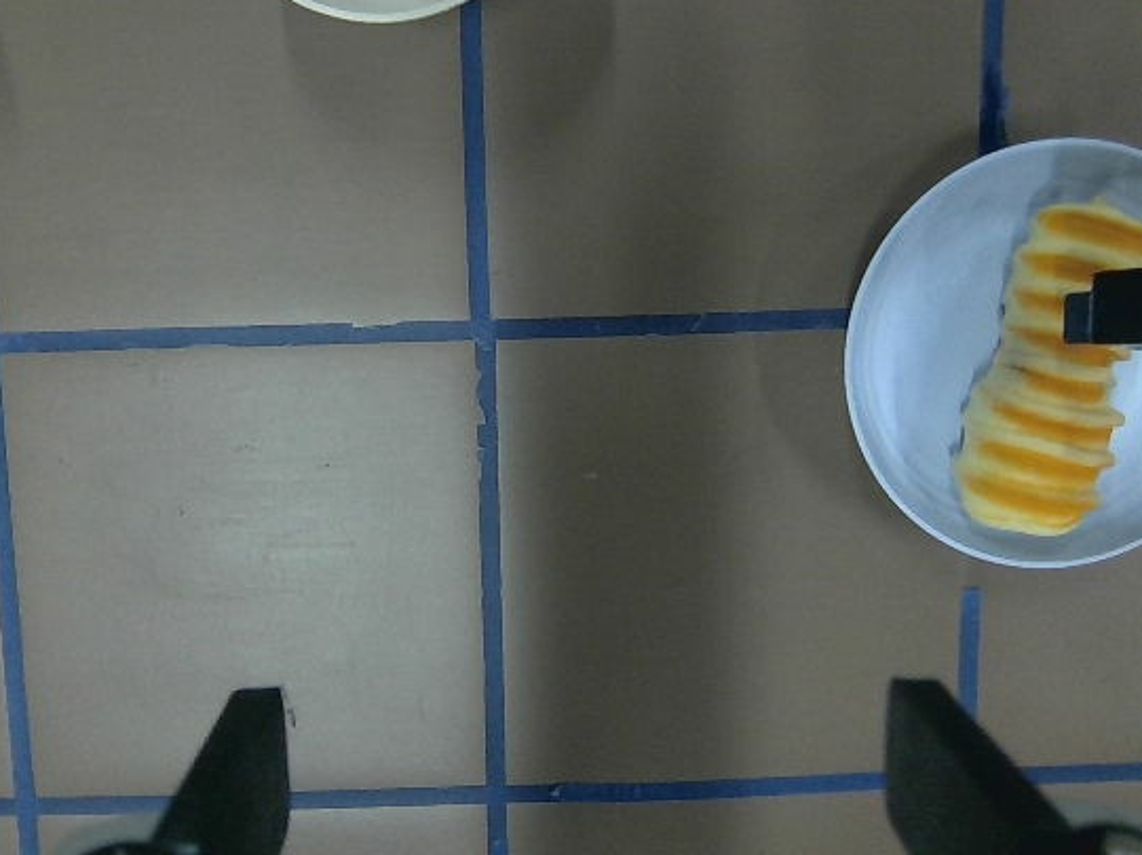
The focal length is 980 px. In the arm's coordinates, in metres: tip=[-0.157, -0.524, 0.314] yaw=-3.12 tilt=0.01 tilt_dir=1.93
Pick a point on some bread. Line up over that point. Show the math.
Bread: at (1039, 421)
Where the gripper would land: (527, 395)
Offset right in the image ≈ 0.229 m
Offset up in the image ≈ -0.008 m
Image right, in the arm's axes = (cos(yaw), sin(yaw)) = (cos(-3.12), sin(-3.12)) = (-1.000, -0.022)
Image up, in the arm's axes = (-sin(yaw), cos(yaw)) = (0.022, -1.000)
Move = offset right × image right + offset up × image up = 0.229 × (-1.000, -0.022) + (-0.008) × (0.022, -1.000) = (-0.229, 0.003) m
New position = tip + move = (-0.157, -0.524) + (-0.229, 0.003) = (-0.386, -0.521) m
Length of the move = √((-0.229)² + 0.003²) = 0.229 m
Lined up before the move (within 0.02 m)? 0.229 ≥ 0.02, so no
